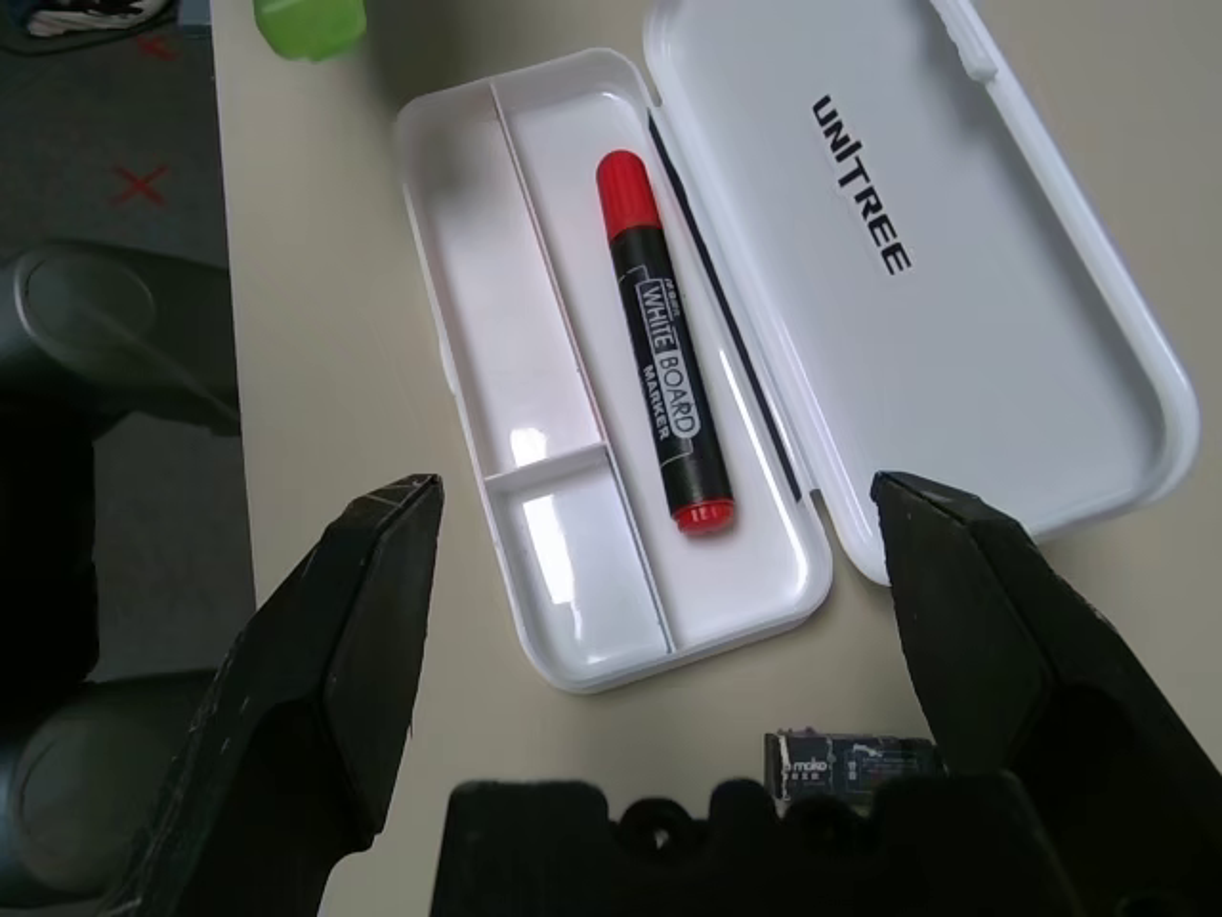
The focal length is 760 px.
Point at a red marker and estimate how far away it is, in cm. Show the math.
Position in the image: (673, 386)
Endpoints: (634, 348), (690, 336)
Size in the image = √((690 - 634)² + (348 - 336)²) = 57 px
Physical size ≈ 1.7 cm
Depth = focal length × physical size / size in the image = 760 × 1.7 / 57 = 22.7 cm
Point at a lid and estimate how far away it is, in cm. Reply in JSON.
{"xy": [951, 329], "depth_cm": 17.2}
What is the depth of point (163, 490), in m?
1.015
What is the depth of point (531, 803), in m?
0.062
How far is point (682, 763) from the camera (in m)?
0.195
